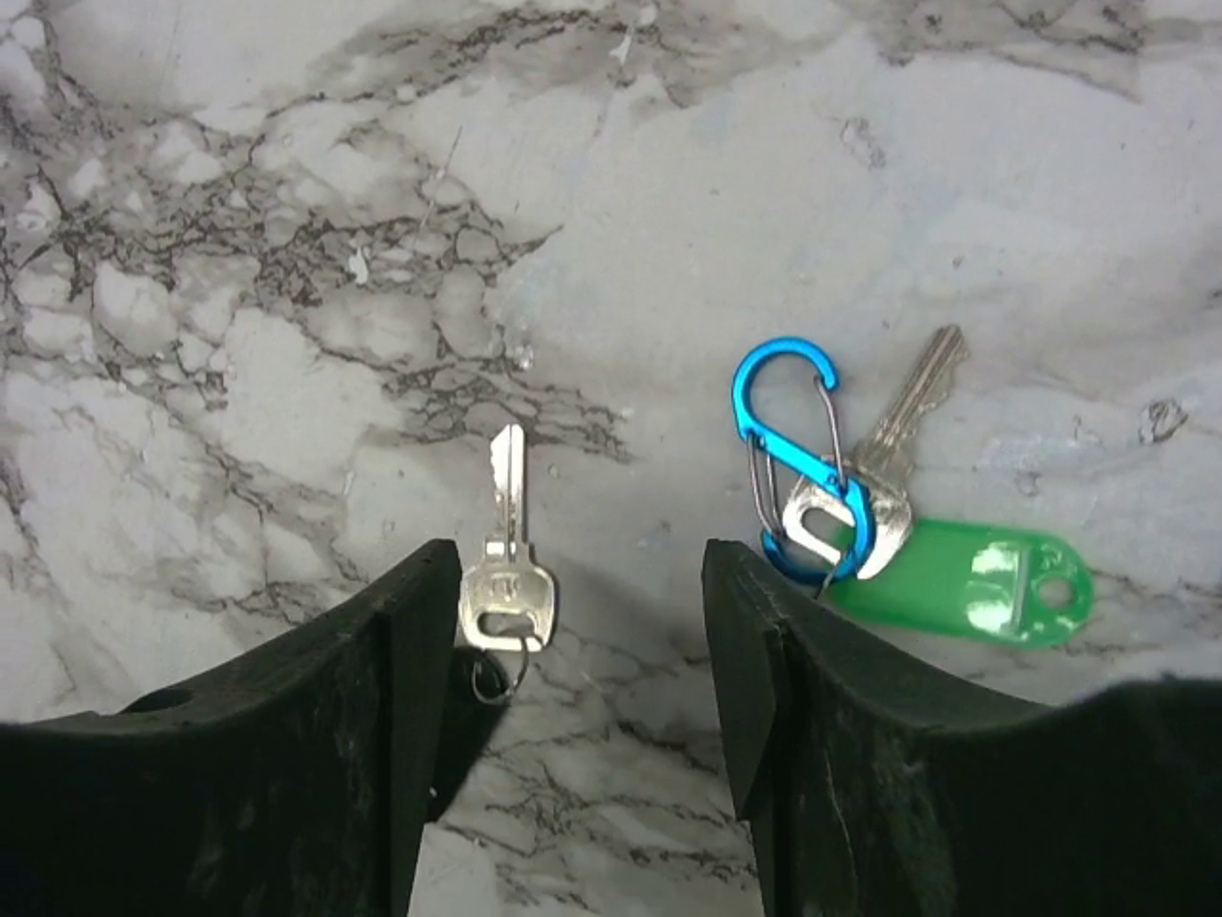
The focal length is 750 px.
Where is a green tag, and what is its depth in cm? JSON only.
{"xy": [961, 577], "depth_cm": 14.5}
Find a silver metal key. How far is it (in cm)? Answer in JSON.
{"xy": [881, 459], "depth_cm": 15.1}
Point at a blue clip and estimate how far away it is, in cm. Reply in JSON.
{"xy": [757, 434], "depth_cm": 15.8}
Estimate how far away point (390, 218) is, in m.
0.196
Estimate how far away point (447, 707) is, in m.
0.182
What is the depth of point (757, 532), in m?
0.161
